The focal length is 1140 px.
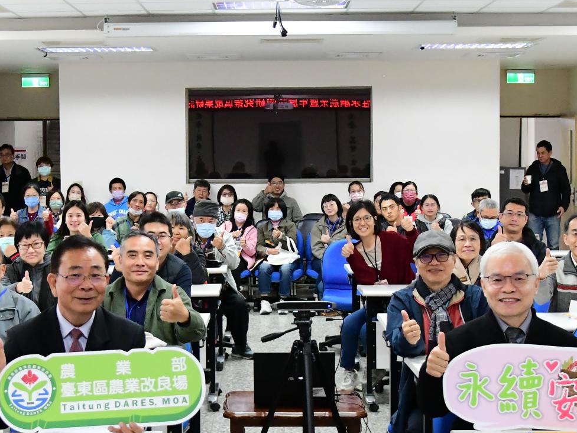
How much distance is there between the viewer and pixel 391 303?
14.5 feet

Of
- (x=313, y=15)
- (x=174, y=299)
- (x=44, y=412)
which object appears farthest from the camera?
(x=313, y=15)

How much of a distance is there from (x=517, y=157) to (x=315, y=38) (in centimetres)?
535

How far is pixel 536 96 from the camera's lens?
57.2ft

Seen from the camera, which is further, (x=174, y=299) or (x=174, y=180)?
(x=174, y=180)

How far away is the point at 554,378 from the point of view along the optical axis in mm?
3111

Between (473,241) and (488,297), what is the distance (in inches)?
101

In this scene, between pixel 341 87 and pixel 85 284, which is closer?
pixel 85 284

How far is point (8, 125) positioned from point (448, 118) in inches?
256

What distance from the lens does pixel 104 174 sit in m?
14.8

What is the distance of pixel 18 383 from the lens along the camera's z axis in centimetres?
303

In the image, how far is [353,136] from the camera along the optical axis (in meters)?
15.0

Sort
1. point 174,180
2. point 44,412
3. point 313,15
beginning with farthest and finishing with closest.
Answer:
point 174,180 → point 313,15 → point 44,412

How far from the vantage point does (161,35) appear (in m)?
11.5

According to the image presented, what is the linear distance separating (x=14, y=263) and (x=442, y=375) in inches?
129

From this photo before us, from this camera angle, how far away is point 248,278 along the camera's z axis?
1077cm

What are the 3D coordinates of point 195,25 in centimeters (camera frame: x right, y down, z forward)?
(-90, -183, 1119)

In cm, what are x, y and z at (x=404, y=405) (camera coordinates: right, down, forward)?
(43, 71, 429)

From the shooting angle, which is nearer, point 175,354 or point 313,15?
point 175,354

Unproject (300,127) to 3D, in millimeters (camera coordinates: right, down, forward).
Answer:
(137, -1142, 15002)

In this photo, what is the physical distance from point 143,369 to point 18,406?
0.35 metres

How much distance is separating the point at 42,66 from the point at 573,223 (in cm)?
1078

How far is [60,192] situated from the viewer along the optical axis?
14283 millimetres
